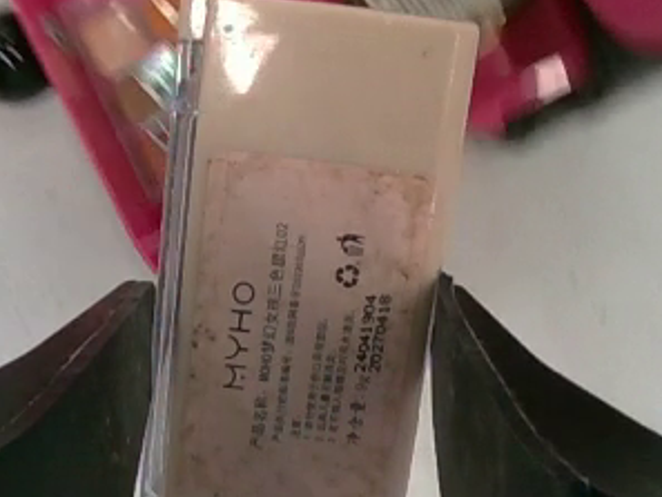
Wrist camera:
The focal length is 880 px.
Tell me how far into the scene the flat tan compact at (304,397) sits, measured from the camera. In millimeters, please. 141
Does the camera see the surface at (74,41) from a shorter distance than the surface at (415,420)? True or false? False
The surface at (103,125) — depth? In millimeters, please. 260
Compare the depth of the surface at (47,5) and the surface at (346,326); which is closer to the camera? surface at (346,326)
What's the range from the camera to the surface at (224,148)? In millimeters, please. 131
How far is the surface at (324,411) from me, looking through this camera? In millimeters, please. 142
How far is the surface at (415,420) from the flat tan compact at (304,397)? In millimeters, please. 19
